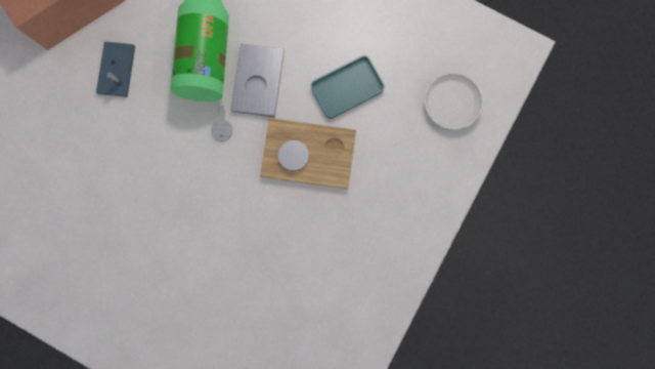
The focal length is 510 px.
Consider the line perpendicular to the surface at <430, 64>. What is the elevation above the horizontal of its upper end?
90°

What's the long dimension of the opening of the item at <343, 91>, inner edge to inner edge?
8.2 cm

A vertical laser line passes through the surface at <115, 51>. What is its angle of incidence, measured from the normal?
0°

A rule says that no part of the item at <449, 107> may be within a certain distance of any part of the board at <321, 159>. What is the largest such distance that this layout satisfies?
9.3 cm

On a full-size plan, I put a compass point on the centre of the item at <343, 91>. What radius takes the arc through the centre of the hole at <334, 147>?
8.4 cm

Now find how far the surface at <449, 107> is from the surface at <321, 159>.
18.1 cm

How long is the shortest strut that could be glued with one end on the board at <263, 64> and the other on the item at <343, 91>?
4.1 cm

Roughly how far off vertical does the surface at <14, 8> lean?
90°

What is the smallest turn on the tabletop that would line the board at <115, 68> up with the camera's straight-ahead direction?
6°

